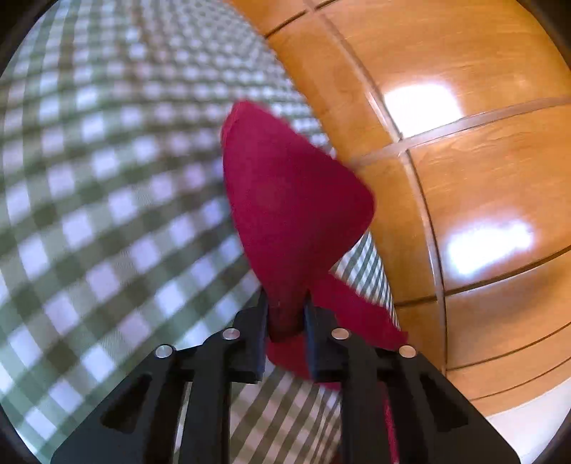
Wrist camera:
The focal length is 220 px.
Q: Looking at this photo, what's the depth of the spot at pixel (420,252)? I need it in millimeters.
A: Approx. 472 mm.
Q: Tell me the distance from the viewpoint to the spot at pixel (222,275). I need it in millimeters.
A: Approx. 145 mm.
Q: Taking 300 mm as the threshold, is the spot at pixel (319,107) beyond it from the camera? Write 1 for yes and 0 for no.
A: 1
Q: Compute the depth of the spot at pixel (153,327) in camera coordinates. I need it in millimeters.
A: Approx. 97 mm.
Q: In three-dimensional space, how far apart are the spot at pixel (238,54) and the spot at pixel (133,136)? I need it in millimeters.
A: Approx. 253 mm.
Q: Along the camera's viewing axis, how much farther is the spot at pixel (238,54) than the spot at pixel (163,189)? I need it in millimeters.
A: Approx. 116 mm.
